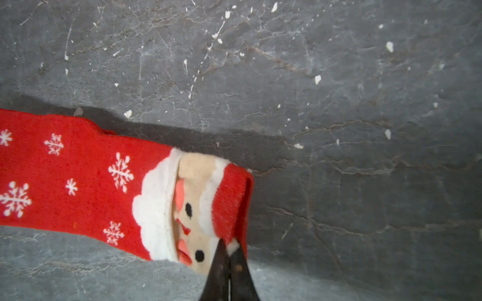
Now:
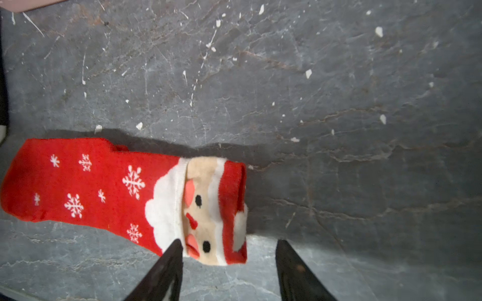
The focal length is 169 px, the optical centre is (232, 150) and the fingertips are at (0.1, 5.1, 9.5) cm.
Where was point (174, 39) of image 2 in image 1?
[178, 24]
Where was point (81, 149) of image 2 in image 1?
[52, 128]
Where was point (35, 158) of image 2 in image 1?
out of view
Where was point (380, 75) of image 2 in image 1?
[388, 90]
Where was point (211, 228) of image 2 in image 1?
[206, 238]
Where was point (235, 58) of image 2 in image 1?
[243, 53]
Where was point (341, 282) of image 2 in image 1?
out of view
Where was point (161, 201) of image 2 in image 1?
[149, 199]
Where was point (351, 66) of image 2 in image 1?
[360, 77]
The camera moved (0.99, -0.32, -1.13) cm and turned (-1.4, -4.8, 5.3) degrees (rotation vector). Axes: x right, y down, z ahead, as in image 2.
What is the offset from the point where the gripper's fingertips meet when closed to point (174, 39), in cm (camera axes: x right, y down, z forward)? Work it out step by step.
Same point in image 1: (178, 24)
Lens distortion: small
Corrected for the turn = (178, 24) rotated by (1.4, 4.8, -5.3) degrees = (181, 26)
Shift in y = 26 - 39 = -13 px
Pixels from centre = 26 - 150 = -124 px
Depth = (focal length * move down - pixels from centre * move ahead) / shift = (169 * (-0.32) - (-124) * (-1.13)) / (-13) = (-54.08 - 140.12) / (-13) = -194.2 / (-13) = 14.9 cm
Right of the camera ~ -5.0 cm
Down from the camera ~ -9.2 cm
From the fingertips = (right, down, depth) - fingertips = (-5.0, -9.2, 14.9) - (0.1, 5.1, 9.5) = (-5.1, -14.3, 5.4) cm
Would closing now pinch that exact spot? no
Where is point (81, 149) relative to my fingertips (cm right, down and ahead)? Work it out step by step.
Same point in image 1: (52, 128)
Lens distortion: small
Corrected for the turn = (52, 128) rotated by (1.4, 4.8, -5.3) degrees = (78, 141)
Shift in y = 141 - 149 = -8 px, too small to triangulate
Estimated depth ~ 16.3 cm
Right of the camera = (x - centre x) * depth / focal length = (81 - 232) * 16.3 / 169 = -14.6 cm
Down from the camera = (y - centre y) * depth / focal length = (149 - 150) * 16.3 / 169 = -0.1 cm
From the fingertips = (right, down, depth) - fingertips = (-14.6, -0.1, 16.3) - (0.1, 5.1, 9.5) = (-14.7, -5.2, 6.8) cm
Would closing now pinch that exact spot? no
